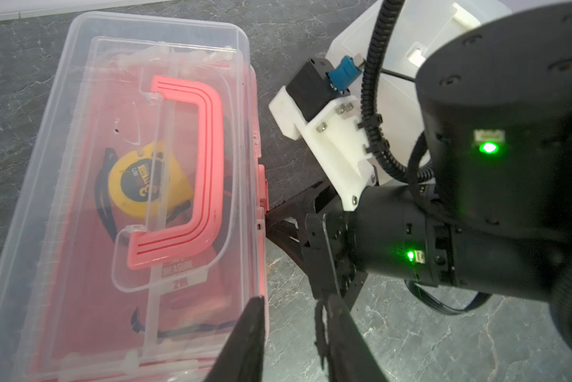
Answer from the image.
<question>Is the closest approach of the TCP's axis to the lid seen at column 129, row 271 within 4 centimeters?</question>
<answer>no</answer>
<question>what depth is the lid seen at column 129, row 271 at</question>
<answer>12.2 centimeters</answer>
